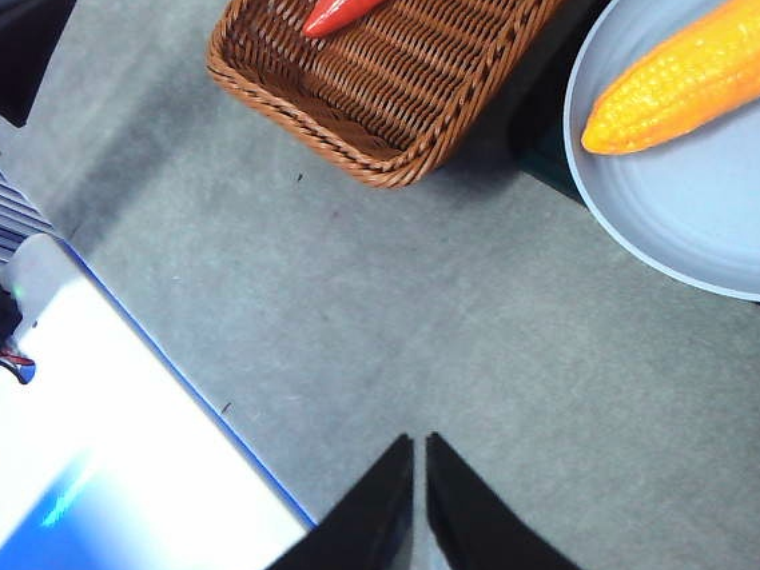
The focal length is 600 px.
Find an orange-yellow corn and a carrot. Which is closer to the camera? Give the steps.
Orange-yellow corn: pixel (713, 71), depth ≈ 26.7 cm
Carrot: pixel (346, 8), depth ≈ 40.6 cm
Depths: 26.7 < 40.6
Closer to the camera: orange-yellow corn
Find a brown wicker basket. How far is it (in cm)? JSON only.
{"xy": [394, 88], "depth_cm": 39.1}
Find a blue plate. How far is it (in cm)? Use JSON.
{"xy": [727, 215], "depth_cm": 28.5}
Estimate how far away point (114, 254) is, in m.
0.458
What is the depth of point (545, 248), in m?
0.325
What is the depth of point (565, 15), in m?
0.353
